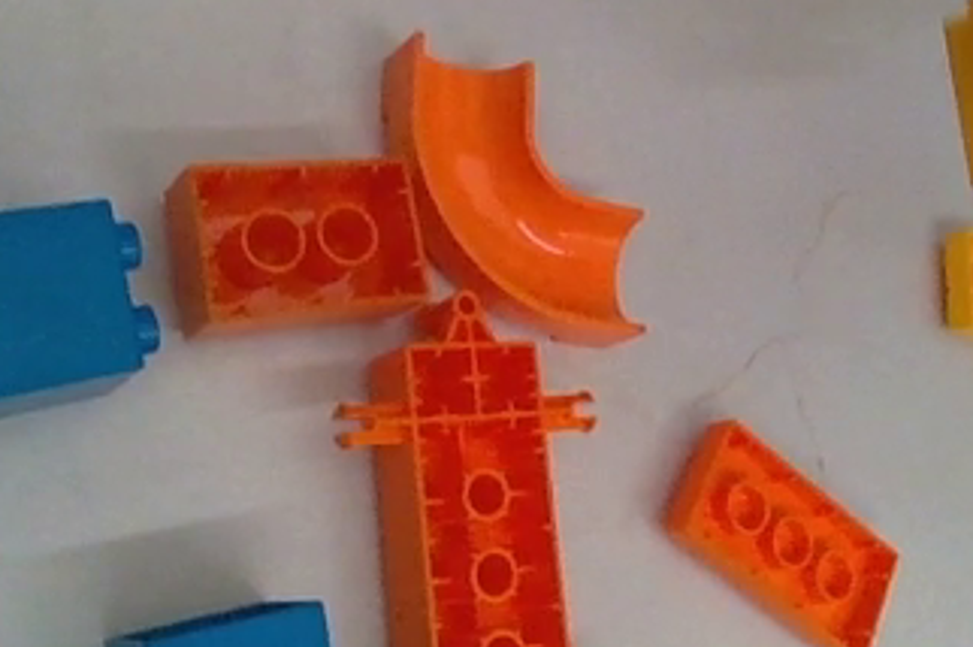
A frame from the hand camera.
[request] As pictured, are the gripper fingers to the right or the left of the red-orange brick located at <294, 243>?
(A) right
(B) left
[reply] A
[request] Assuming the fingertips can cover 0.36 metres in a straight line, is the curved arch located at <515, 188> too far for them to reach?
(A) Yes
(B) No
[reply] B
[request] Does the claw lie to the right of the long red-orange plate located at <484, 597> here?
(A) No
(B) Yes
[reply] B
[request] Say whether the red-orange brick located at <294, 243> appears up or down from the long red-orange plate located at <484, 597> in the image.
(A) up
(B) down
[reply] A
